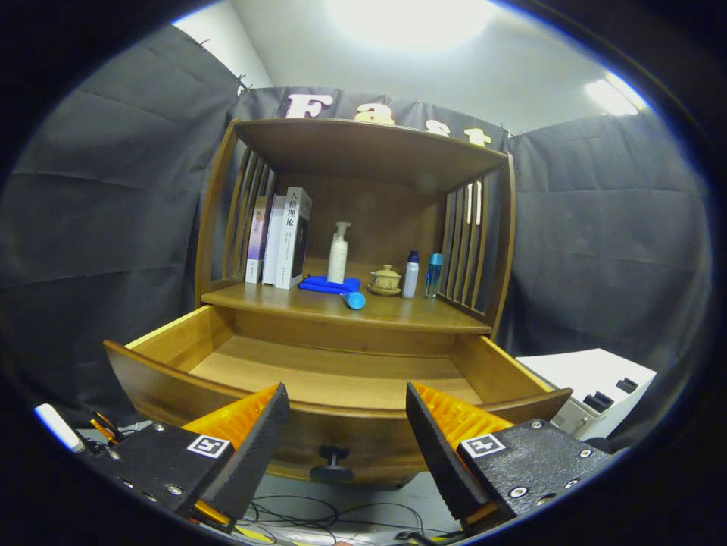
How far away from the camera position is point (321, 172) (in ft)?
2.15

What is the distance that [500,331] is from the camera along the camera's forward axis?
1.15 m

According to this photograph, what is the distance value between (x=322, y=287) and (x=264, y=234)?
202mm

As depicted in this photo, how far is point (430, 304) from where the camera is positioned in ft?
1.91

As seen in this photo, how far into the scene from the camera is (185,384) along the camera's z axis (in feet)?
0.46

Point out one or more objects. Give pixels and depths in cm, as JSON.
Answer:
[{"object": "pulled-out drawer", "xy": [340, 364], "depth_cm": 42.9}]

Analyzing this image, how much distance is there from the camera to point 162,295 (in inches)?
29.67

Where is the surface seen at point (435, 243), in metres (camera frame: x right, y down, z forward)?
(0.225, -0.108, 0.753)

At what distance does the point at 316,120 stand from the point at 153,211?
812 mm

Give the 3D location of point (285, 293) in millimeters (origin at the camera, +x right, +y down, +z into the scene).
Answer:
(-164, 48, 504)

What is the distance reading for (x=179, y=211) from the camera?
815mm

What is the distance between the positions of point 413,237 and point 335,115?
36.12 inches

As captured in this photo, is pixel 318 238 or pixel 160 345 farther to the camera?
pixel 318 238

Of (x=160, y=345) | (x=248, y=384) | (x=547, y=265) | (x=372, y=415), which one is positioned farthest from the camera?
(x=547, y=265)

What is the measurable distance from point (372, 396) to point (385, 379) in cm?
6.3

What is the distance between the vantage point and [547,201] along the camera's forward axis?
998 millimetres

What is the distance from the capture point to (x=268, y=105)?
97.2 centimetres

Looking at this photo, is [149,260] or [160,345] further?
[149,260]
